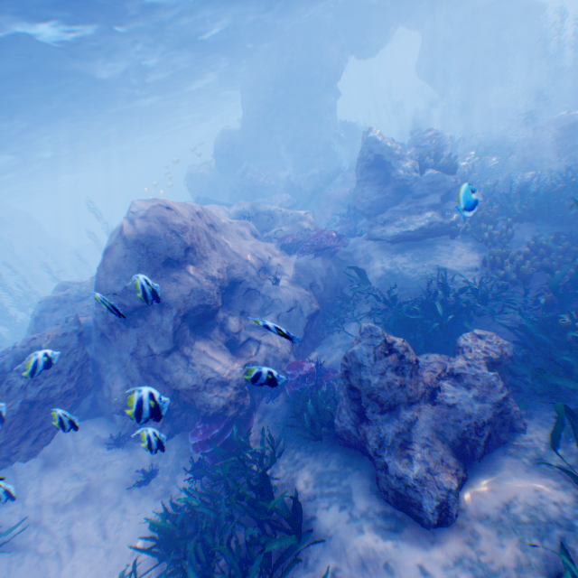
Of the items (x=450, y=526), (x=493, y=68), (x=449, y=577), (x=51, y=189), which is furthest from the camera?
(x=51, y=189)

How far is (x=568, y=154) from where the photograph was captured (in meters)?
13.0

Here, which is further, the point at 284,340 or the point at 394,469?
the point at 284,340

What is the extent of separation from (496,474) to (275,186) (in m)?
24.7

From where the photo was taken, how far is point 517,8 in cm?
2291

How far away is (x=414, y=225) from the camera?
1029 centimetres

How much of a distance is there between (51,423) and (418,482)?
26.9ft

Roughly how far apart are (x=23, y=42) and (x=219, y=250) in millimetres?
12583

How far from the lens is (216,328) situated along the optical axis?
828cm

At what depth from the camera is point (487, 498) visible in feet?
14.0

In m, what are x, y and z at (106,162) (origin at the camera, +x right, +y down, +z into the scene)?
(-29.41, -20.40, 46.47)

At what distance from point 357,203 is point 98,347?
11.7 meters

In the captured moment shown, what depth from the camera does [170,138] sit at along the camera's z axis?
4972 centimetres

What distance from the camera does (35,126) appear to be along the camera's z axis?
68.4 ft

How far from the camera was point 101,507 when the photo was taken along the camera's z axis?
22.7ft

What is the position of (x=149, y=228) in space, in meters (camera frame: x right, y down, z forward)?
(-3.56, -1.56, 7.38)

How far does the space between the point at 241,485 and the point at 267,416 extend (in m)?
2.12

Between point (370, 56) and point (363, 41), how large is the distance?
475cm

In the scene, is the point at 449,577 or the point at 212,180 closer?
the point at 449,577

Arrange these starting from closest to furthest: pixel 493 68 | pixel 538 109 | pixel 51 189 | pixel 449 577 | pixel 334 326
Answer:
pixel 449 577 < pixel 334 326 < pixel 538 109 < pixel 493 68 < pixel 51 189

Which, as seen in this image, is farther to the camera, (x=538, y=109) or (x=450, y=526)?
(x=538, y=109)

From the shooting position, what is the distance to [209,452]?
6.98 meters

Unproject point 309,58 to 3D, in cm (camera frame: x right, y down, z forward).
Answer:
(173, -1961, 2456)
